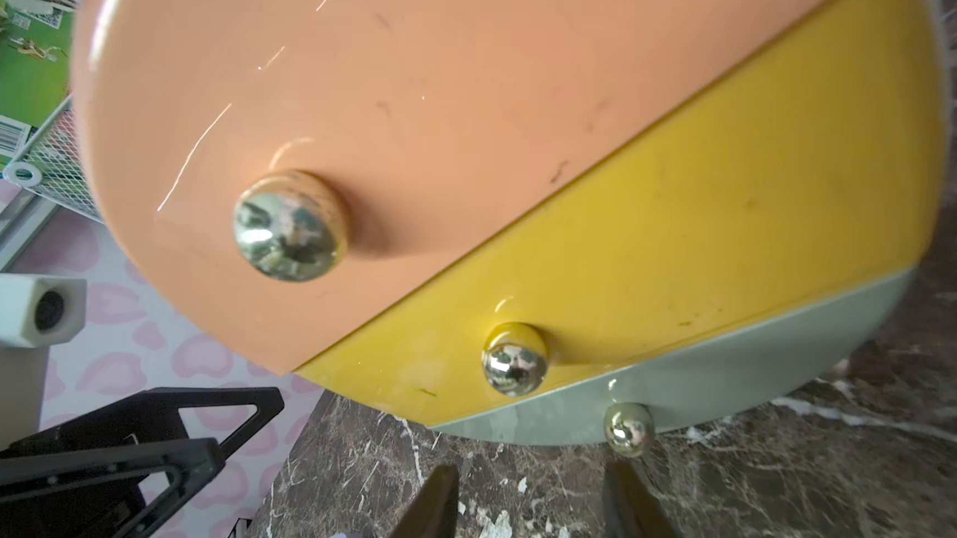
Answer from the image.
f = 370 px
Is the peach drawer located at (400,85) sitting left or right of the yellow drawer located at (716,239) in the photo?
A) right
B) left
B) left
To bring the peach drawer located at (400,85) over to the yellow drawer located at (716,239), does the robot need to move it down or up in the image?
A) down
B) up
A) down
